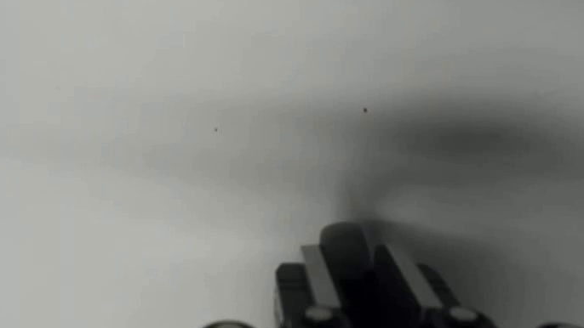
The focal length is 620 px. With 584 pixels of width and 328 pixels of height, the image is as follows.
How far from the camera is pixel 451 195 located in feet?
0.790

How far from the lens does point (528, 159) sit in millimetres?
237

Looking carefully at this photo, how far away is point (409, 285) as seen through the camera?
145mm

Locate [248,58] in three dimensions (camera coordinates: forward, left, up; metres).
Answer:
(0.241, 0.017, 0.040)

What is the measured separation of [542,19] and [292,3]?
0.087 meters

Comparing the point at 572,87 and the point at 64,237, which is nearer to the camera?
the point at 572,87

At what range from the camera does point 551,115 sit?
234mm

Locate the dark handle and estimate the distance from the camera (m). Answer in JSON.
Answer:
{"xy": [345, 246], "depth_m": 0.187}

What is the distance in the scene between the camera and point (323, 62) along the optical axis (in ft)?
0.784

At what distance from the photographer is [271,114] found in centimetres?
24.3

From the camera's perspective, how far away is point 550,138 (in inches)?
9.26

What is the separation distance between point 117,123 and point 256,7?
0.071 m

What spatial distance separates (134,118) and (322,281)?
0.426 feet

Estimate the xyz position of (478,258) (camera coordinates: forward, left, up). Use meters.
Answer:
(0.243, -0.071, -0.037)

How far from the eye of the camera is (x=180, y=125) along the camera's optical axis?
9.72 inches

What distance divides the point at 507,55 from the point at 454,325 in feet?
0.441

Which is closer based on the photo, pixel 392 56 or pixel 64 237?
pixel 392 56

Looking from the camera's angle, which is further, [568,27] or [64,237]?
[64,237]
